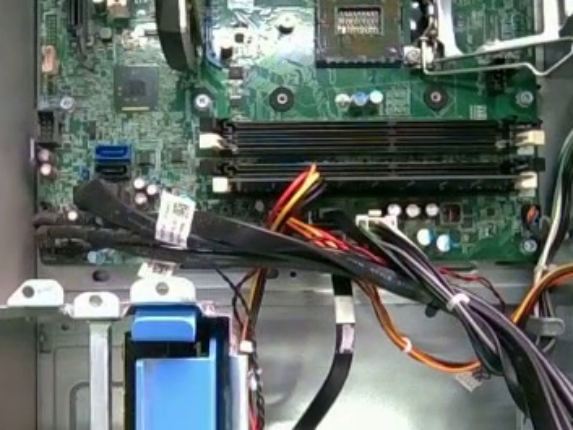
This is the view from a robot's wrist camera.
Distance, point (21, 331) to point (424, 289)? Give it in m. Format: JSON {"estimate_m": 0.182}
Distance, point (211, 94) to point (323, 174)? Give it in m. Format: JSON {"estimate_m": 0.068}
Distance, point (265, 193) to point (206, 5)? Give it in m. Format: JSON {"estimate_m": 0.092}
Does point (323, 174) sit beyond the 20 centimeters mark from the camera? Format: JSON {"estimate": true}
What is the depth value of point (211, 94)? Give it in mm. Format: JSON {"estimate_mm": 321}
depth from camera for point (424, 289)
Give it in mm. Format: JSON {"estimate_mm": 258}
